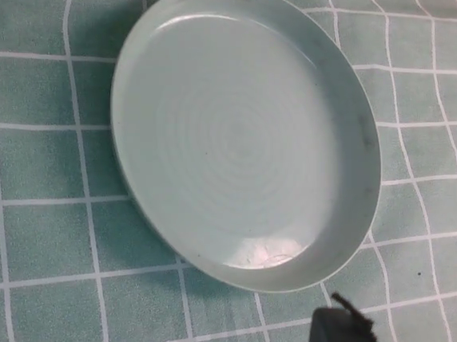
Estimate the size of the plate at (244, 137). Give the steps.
Actual span ~ 19.0 cm
Edge pixels: (152, 4), (338, 271)
Apparent span = sqrt((338 - 152)**2 + (271 - 4)**2) = 325 px
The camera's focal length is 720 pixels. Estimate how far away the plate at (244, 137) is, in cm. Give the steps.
Depth = focal length * actual span / apparent span = 720 * 19.0 / 325 = 42.1 cm
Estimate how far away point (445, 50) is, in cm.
56.8
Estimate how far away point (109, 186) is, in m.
0.382
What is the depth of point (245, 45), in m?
0.449
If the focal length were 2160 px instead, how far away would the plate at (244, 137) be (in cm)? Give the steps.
Depth = focal length * actual span / apparent span = 2160 * 19.0 / 325 = 126.3 cm
